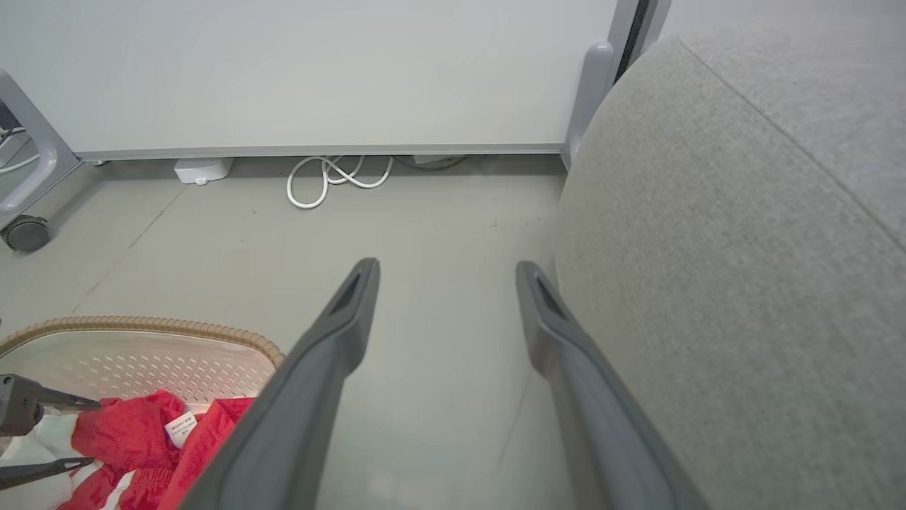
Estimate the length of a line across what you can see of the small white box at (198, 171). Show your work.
Actual span: about 10.1 cm
Edge pixels: (175, 172), (229, 171)
Span in the image = sqrt((229 - 175)^2 + (172 - 171)^2) = 54 px
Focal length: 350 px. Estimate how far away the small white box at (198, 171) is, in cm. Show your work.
Distance from the camera = focal length * actual span / span in the image = 350 * 10.1 / 54 = 65.5 cm
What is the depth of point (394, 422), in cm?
38.3
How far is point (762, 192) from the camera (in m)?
0.134
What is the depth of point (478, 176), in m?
0.680
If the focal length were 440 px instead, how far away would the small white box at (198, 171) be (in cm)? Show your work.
Distance from the camera = focal length * actual span / span in the image = 440 * 10.1 / 54 = 82.3 cm
